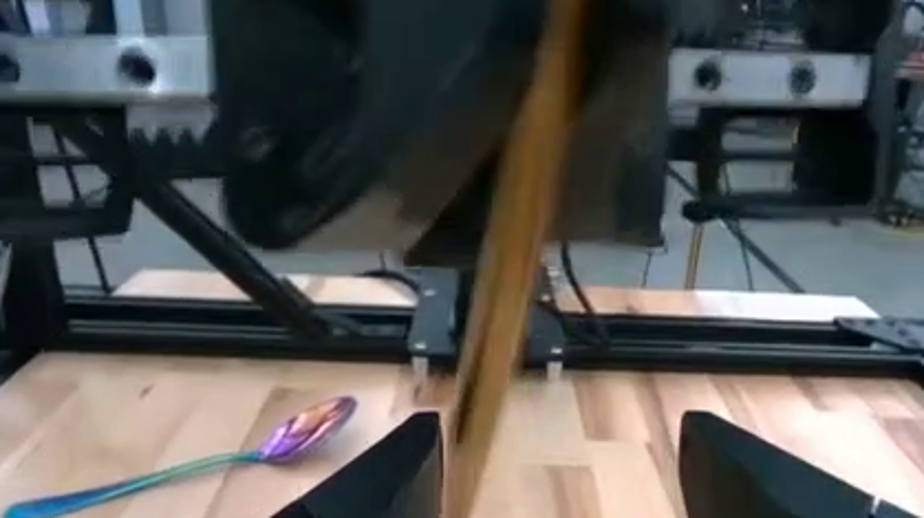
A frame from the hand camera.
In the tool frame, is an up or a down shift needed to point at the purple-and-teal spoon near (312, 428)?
Move down.
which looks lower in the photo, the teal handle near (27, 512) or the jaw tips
In the photo, the teal handle near (27, 512) appears lower than the jaw tips.
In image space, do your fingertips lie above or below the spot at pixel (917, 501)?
In the picture, the fingertips are above the spot at pixel (917, 501).
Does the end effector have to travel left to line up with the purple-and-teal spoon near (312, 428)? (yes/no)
yes
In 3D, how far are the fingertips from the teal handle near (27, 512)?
The gap is 42 cm.
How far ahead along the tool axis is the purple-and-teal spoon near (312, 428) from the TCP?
I'd say 32 cm.
